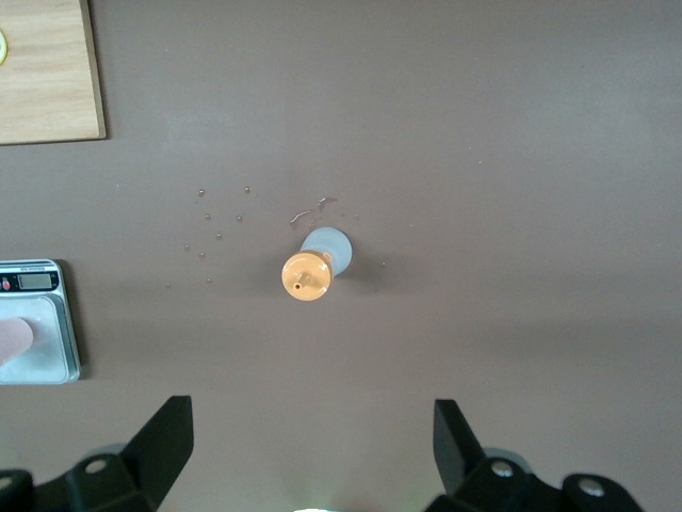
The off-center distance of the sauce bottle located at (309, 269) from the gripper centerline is 2.3 centimeters to the left.
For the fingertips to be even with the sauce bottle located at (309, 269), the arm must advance 27.9 centimeters.
